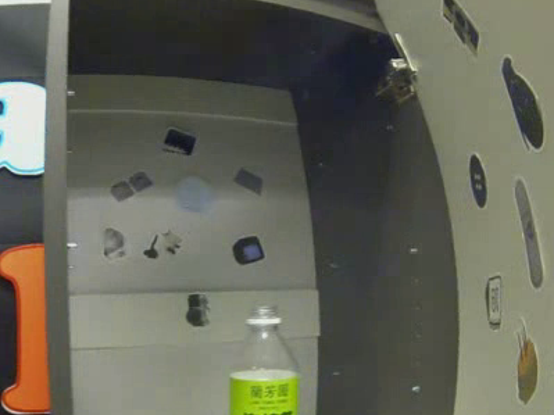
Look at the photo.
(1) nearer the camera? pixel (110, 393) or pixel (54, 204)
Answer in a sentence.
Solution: Checking pixel (110, 393) against pixel (54, 204), the one with less depth is pixel (54, 204).
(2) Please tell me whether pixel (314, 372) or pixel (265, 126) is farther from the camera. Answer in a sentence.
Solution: In terms of distance to the camera, between pixel (314, 372) and pixel (265, 126) the larger belongs to pixel (265, 126).
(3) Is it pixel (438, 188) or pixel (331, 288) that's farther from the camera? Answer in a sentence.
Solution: Comparing pixel (331, 288) and pixel (438, 188), the more distant object is pixel (331, 288).
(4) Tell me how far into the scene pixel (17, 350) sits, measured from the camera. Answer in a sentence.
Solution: Relative to the camera, pixel (17, 350) sits at a depth of 53.3 centimeters.
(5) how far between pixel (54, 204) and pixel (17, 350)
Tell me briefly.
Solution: The distance separating pixel (54, 204) and pixel (17, 350) is roughly 44.1 centimeters.
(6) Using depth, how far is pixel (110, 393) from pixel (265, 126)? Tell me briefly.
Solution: The Euclidean distance from pixel (110, 393) to pixel (265, 126) measures 50.5 centimeters.
